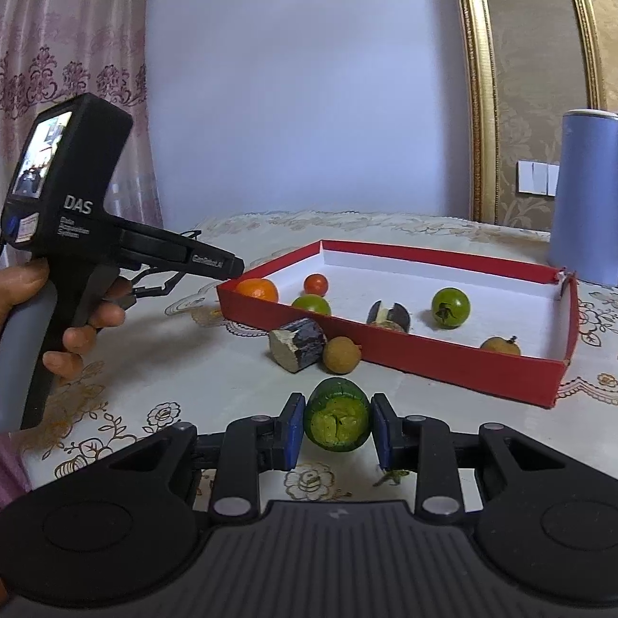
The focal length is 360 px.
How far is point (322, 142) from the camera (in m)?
1.068
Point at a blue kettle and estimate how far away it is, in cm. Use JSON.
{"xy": [603, 224], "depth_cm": 35.1}
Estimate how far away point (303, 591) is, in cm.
3.8
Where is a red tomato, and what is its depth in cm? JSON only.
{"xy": [316, 284], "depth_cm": 37.3}
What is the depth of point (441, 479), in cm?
6.5
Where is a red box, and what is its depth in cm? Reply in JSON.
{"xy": [530, 297], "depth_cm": 34.4}
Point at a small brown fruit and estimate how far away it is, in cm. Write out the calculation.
Pixel: (342, 355)
Edge pixels: (329, 370), (352, 341)
Size in the image = √((352 - 329)² + (370 - 341)²) = 37 px
Real size ≈ 2.7 cm
Depth = focal length × real size / size in the image = 360 × 2.7 / 37 = 26.3 cm
